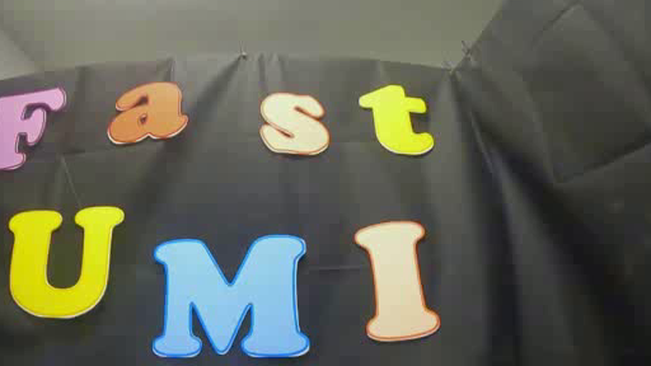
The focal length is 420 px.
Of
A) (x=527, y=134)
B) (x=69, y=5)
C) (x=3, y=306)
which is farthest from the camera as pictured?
(x=69, y=5)

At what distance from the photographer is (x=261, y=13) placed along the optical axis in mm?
2464

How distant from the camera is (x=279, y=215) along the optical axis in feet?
3.13

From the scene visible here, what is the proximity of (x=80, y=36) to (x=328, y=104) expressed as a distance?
7.206ft

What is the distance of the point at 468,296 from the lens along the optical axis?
2.746 feet

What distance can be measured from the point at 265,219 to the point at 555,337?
0.70 metres

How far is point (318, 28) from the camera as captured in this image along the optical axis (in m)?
2.57

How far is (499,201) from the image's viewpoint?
3.278 feet

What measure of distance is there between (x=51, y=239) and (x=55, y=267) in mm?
87

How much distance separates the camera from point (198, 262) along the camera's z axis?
0.86 meters

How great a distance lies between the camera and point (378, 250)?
909 millimetres

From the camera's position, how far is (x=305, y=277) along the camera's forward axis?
0.87 metres

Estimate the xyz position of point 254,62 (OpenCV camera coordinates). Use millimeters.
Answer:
(-194, -445, 1273)

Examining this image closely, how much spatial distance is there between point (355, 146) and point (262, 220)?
1.145ft

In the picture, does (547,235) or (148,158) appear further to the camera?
(148,158)

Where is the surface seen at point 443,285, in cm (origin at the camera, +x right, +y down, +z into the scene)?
(26.3, 23.5, 86.1)

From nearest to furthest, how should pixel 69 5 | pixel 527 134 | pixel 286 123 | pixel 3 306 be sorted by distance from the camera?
pixel 3 306 → pixel 527 134 → pixel 286 123 → pixel 69 5

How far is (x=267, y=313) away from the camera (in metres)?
0.82

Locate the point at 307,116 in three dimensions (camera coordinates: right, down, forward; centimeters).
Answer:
(-4.2, -21.2, 114.8)

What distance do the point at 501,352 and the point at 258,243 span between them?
59.7cm

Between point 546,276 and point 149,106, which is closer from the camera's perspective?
point 546,276

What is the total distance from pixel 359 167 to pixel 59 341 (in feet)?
2.85

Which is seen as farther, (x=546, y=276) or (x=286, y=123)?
(x=286, y=123)
